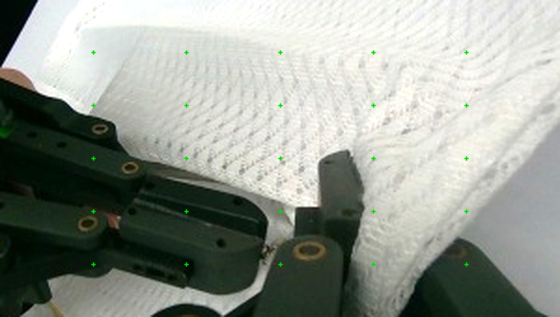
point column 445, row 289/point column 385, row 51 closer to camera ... point column 445, row 289
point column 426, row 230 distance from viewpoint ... 73 mm
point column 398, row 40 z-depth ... 141 mm
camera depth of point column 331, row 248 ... 71 mm
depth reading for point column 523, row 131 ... 77 mm
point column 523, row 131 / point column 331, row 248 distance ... 45 mm
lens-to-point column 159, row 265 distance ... 116 mm
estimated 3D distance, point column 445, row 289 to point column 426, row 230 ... 15 mm
